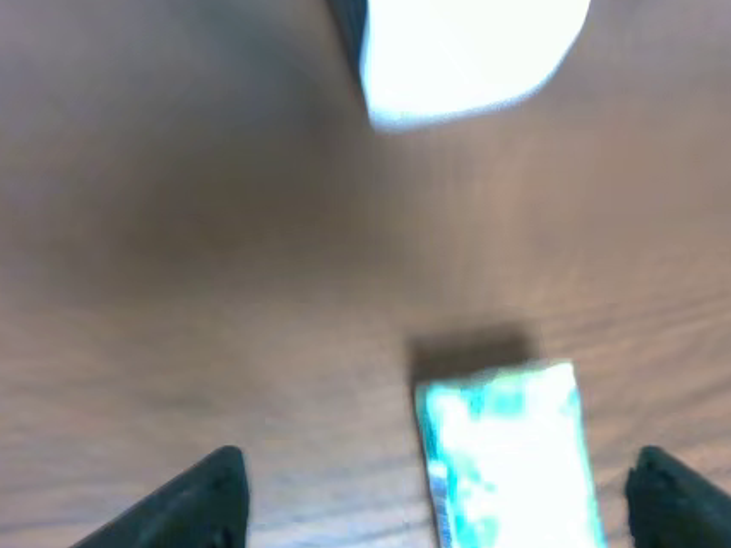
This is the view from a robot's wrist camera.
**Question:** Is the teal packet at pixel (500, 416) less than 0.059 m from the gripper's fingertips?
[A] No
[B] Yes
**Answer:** [A] No

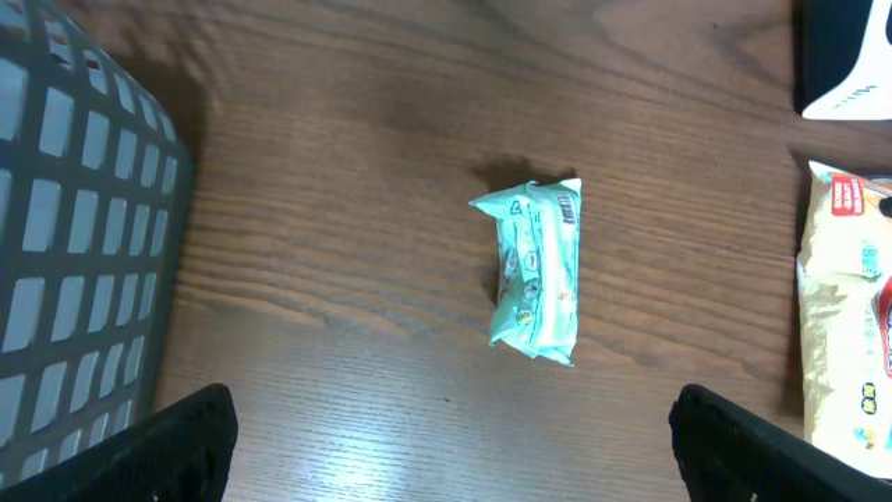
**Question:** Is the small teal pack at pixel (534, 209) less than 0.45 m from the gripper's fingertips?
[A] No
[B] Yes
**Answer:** [B] Yes

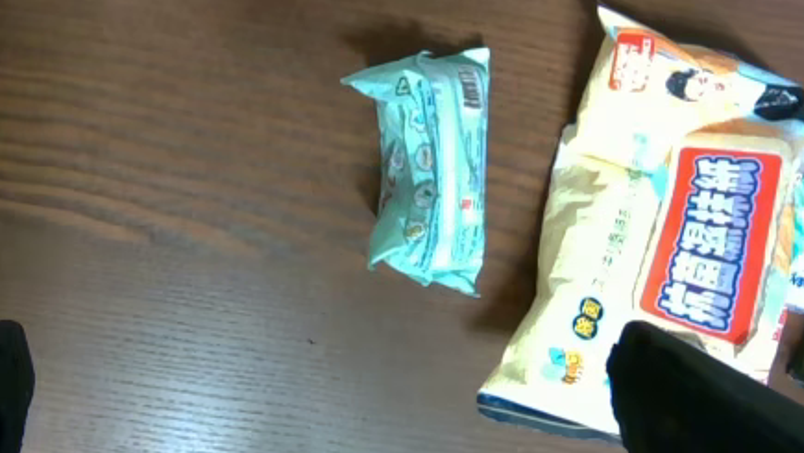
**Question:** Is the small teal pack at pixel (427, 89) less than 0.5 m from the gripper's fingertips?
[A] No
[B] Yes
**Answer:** [B] Yes

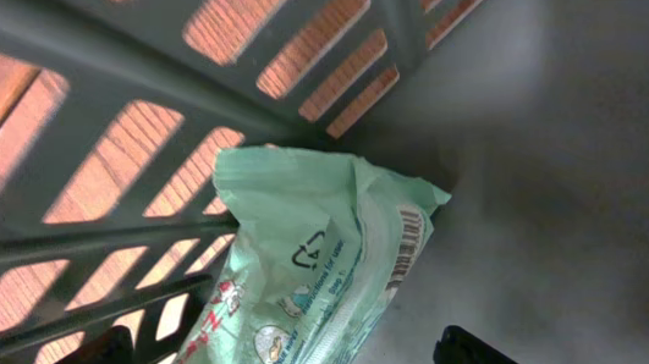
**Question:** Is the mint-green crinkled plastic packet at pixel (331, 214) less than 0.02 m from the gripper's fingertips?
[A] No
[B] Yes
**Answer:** [A] No

